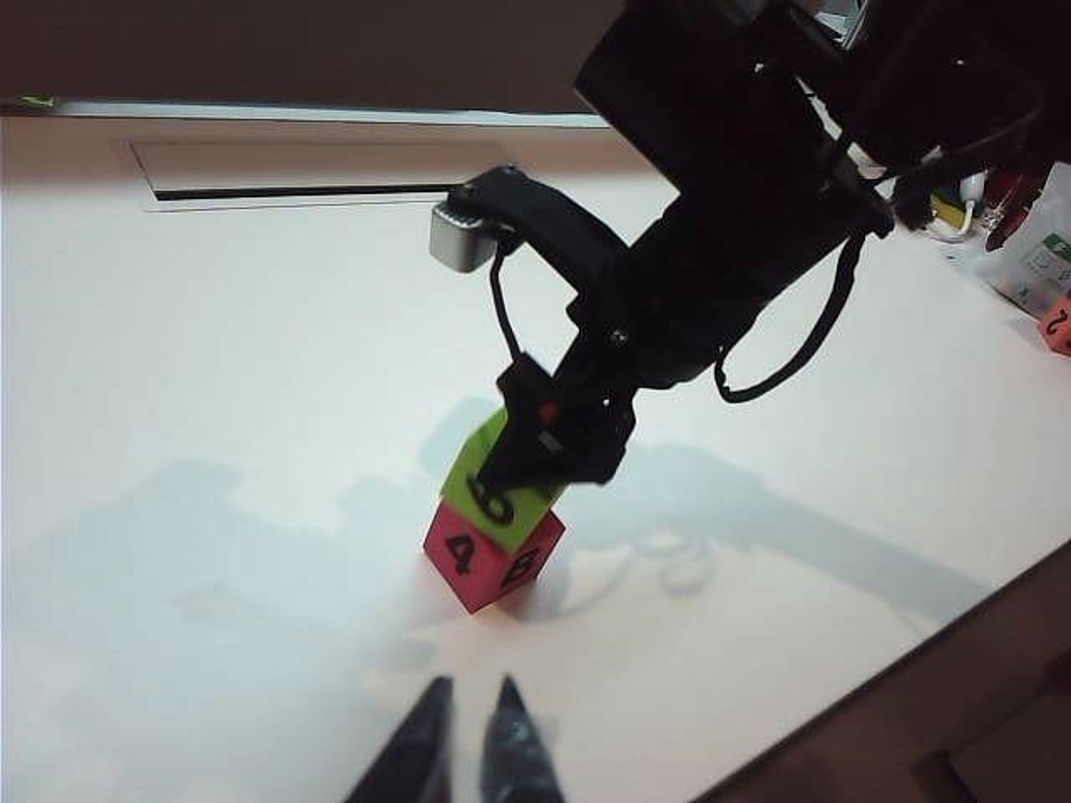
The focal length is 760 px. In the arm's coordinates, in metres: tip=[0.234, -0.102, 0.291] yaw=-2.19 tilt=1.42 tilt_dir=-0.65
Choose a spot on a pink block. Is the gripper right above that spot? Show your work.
Pink block: at (484, 559)
Going straight down, the gripper lands: below the image
Offset right in the image ~ 0.025 m
Offset up in the image ~ 0.210 m
Image right, in the arm's axes = (cos(yaw), sin(yaw)) = (cos(-2.19), sin(-2.19)) = (-0.580, -0.814)
Image up, in the arm's axes = (-sin(yaw), cos(yaw)) = (0.814, -0.580)
Move = offset right * image right + offset up * image up = 0.025 * (-0.580, -0.814) + 0.210 * (0.814, -0.580) = (0.156, -0.142) m
Target = tip + move = (0.234, -0.102) + (0.156, -0.142) = (0.390, -0.244) m
Distance to move = sqrt(0.156**2 + (-0.142)**2) = 0.211 m
Lined up (within 0.02 m)? 0.211 >= 0.02, so no
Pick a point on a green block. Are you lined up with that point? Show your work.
Green block: at (494, 485)
Going straight down, the gripper lands: below the image
Offset right in the image ~ 0.020 m
Offset up in the image ~ 0.215 m
Image right, in the arm's axes = (cos(yaw), sin(yaw)) = (cos(-2.19), sin(-2.19)) = (-0.580, -0.814)
Image up, in the arm's axes = (-sin(yaw), cos(yaw)) = (0.814, -0.580)
Move = offset right * image right + offset up * image up = 0.020 * (-0.580, -0.814) + 0.215 * (0.814, -0.580) = (0.163, -0.141) m
Target = tip + move = (0.234, -0.102) + (0.163, -0.141) = (0.397, -0.243) m
Distance to move = sqrt(0.163**2 + (-0.141)**2) = 0.216 m
Lined up (within 0.02 m)? 0.216 >= 0.02, so no
